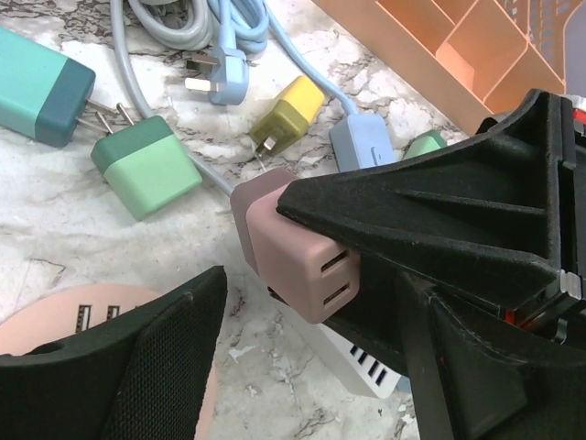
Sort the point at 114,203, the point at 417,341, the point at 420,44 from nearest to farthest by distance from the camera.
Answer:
the point at 417,341 → the point at 114,203 → the point at 420,44

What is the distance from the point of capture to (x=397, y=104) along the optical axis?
1.289 ft

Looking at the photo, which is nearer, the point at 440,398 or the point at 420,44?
the point at 440,398

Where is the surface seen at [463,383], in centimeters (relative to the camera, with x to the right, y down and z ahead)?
(3.4, 3.2, 7.5)

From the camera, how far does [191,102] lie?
0.900 feet

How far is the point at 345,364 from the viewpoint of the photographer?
0.267m

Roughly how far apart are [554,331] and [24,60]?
25.3cm

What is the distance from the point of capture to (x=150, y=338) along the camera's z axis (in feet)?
0.286

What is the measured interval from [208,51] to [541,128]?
22.4cm

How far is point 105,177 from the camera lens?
226mm

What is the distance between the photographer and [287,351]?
27.4 cm

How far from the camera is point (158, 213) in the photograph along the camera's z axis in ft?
0.814

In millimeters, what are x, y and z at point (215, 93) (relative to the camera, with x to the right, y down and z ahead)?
(-50, -84, 269)

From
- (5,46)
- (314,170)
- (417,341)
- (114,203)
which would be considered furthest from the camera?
(314,170)

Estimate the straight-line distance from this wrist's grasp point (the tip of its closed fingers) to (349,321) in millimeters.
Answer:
27

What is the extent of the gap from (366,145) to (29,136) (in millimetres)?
219

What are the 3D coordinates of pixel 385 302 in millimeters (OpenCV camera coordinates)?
(39, 35, 163)

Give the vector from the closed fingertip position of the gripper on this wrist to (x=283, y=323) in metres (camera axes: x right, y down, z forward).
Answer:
(-0.013, 0.051, 0.127)

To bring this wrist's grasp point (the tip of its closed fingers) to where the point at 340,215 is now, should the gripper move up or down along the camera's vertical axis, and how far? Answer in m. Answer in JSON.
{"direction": "up", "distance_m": 0.022}

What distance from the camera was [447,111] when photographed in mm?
428

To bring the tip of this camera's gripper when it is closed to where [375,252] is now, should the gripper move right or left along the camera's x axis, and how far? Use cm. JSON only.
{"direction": "right", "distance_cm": 1.8}

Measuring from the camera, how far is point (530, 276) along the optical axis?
0.328 feet

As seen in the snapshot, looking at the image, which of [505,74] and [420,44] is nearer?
[420,44]

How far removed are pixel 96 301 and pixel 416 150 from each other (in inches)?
11.39

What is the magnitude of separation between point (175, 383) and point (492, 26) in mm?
440

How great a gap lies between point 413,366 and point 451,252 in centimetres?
3.8

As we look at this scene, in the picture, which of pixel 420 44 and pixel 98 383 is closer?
pixel 98 383
